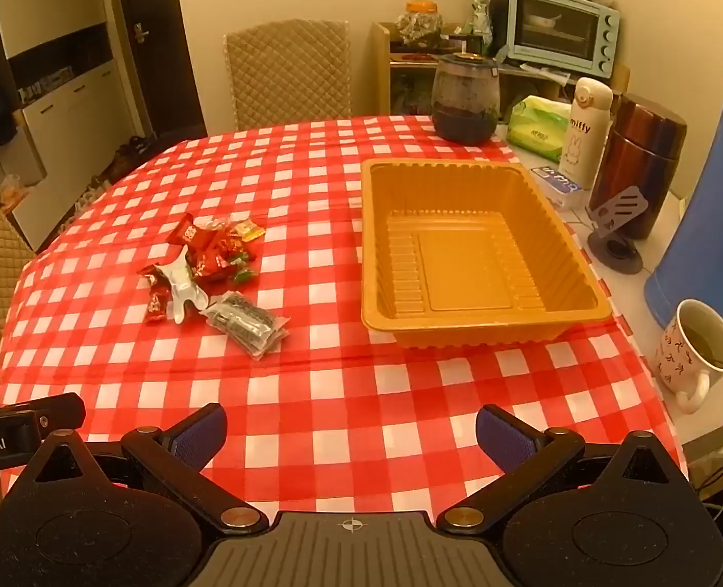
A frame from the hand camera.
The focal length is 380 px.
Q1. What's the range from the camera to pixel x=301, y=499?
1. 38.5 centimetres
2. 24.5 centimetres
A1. 2

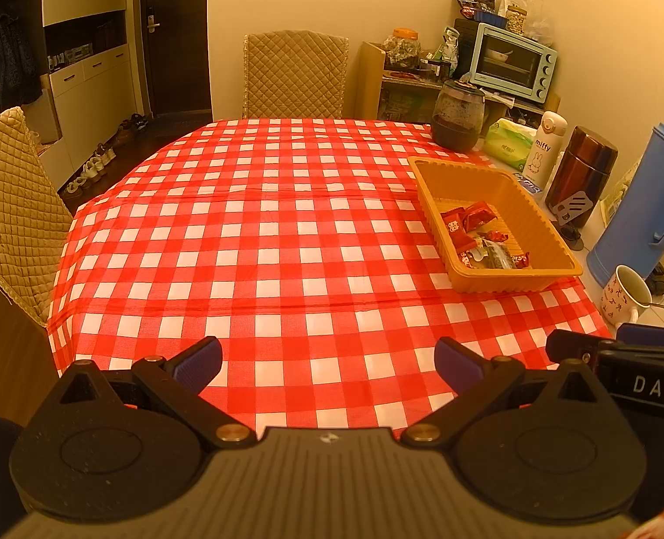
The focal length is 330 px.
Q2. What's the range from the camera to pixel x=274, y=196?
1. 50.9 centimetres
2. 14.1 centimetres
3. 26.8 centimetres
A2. 1

